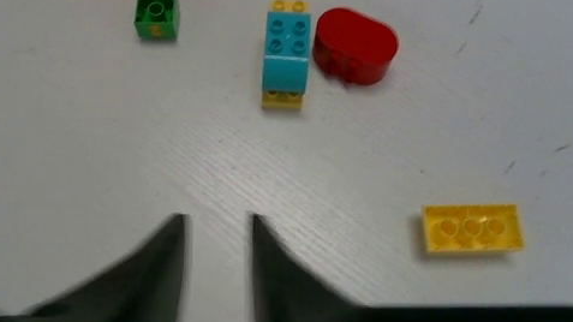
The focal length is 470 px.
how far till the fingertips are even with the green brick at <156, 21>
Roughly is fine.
0.25 meters or so.
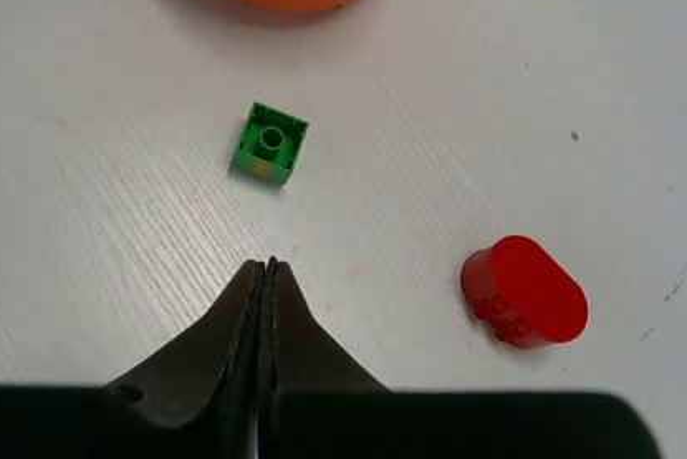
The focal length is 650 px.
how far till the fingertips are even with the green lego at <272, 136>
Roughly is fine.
0.17 meters or so.
